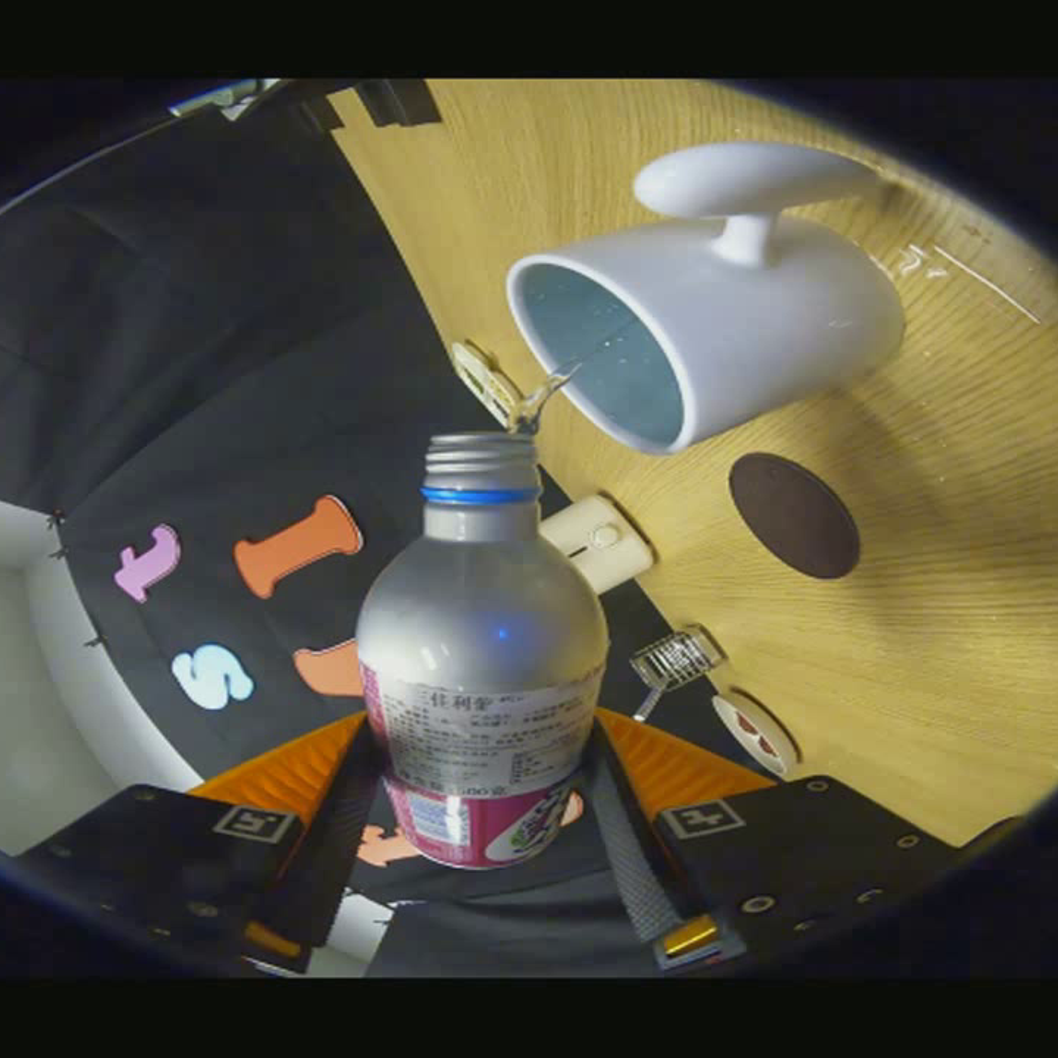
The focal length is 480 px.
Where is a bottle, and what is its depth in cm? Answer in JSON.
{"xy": [482, 634], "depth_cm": 9.6}
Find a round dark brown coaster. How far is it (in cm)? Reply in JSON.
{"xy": [788, 504], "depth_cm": 19.6}
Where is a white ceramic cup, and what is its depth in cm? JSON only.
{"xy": [729, 306], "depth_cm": 6.1}
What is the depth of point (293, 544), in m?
0.958
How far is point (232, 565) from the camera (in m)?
0.975
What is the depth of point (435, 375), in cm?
92.7
